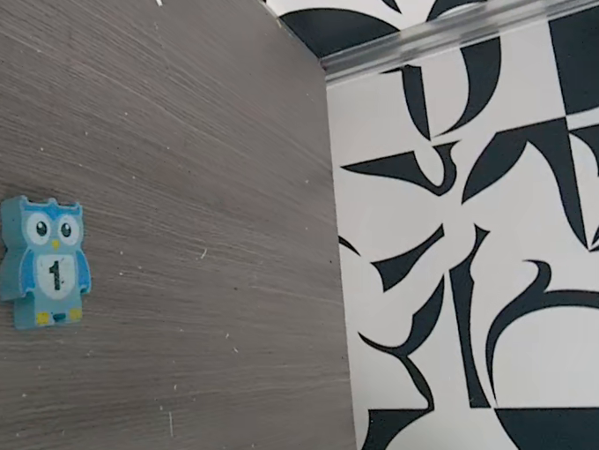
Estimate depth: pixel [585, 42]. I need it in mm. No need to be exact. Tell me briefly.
About 799 millimeters.

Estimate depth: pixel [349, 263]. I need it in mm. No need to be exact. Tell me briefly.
About 874 millimeters.

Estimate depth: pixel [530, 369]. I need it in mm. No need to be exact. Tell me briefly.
About 759 millimeters.

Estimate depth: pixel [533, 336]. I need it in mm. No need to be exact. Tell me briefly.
About 764 millimeters.

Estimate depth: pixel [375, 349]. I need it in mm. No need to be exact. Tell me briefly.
About 837 millimeters.

